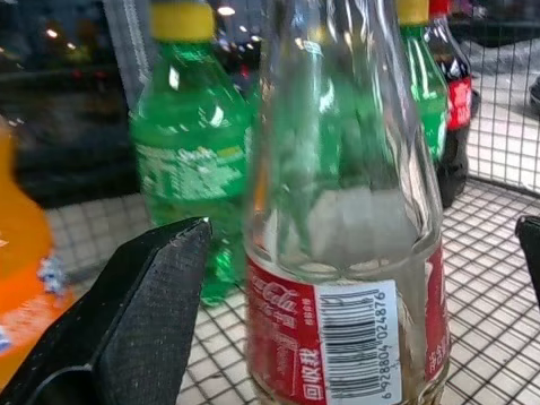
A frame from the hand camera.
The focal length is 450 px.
[INFO] the cap located at (179,20) span across: 18 millimetres
[INFO] the cap located at (179,20) end-to-end length: 29 millimetres
[INFO] Euclidean distance the bottle located at (349,329) to the cap located at (179,20): 173 millimetres
